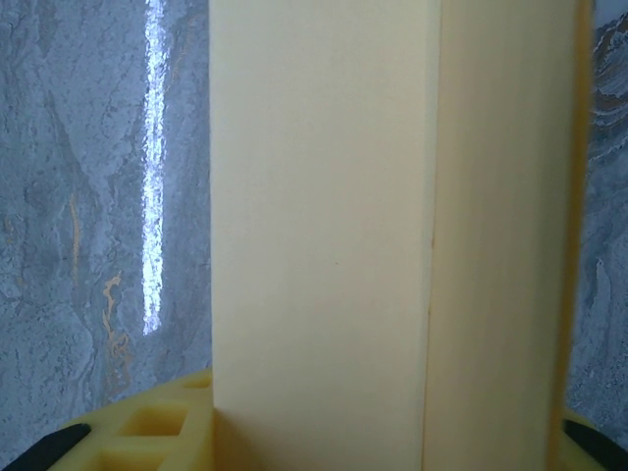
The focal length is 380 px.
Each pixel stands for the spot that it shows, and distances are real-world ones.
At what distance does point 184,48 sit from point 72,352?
0.146 meters

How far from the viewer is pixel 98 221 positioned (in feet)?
0.559

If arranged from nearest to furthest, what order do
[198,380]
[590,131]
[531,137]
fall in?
[531,137] < [198,380] < [590,131]

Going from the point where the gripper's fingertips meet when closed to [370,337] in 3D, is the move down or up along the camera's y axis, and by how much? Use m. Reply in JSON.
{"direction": "up", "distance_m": 0.020}

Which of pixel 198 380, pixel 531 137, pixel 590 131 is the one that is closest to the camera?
pixel 531 137

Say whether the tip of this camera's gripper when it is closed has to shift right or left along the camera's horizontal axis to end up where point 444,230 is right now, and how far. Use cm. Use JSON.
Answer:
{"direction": "right", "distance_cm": 1.7}

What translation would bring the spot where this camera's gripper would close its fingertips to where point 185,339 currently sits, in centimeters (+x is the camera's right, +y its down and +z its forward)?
(-6.0, 1.1, 8.0)

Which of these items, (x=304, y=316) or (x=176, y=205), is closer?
(x=304, y=316)

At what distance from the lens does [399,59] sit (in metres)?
0.055

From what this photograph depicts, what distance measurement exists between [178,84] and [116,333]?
0.377 ft

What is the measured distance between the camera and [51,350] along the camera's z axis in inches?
6.91

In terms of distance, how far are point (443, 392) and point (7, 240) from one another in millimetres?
198

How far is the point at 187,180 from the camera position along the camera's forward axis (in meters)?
0.168

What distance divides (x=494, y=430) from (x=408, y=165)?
0.037 m

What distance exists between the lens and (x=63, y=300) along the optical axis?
173mm

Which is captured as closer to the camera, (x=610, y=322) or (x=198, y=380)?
(x=198, y=380)

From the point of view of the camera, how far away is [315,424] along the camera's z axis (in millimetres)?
62

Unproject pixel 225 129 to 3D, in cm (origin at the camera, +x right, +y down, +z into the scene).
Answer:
(-1.4, -1.7, 6.1)

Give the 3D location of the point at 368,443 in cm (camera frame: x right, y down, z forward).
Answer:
(0.8, 3.3, 6.1)

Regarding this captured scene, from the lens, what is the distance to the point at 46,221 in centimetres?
17.1

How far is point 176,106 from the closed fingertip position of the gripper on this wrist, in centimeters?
13.2

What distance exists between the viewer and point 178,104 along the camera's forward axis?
0.166 m

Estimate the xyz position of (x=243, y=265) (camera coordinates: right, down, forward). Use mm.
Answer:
(-12, 5, 62)

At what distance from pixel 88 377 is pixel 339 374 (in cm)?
16.4

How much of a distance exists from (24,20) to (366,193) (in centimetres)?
19.2

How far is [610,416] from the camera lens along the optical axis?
0.173 meters
